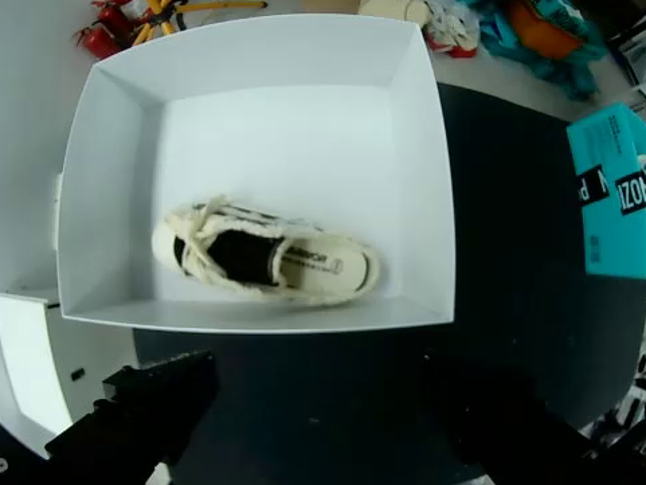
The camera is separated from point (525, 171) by 14.3in.
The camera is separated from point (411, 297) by 12.0in.
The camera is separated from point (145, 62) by 9.3in.
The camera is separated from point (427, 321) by 8.3in.
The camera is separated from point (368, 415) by 13.2in.
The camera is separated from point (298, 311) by 11.2in.
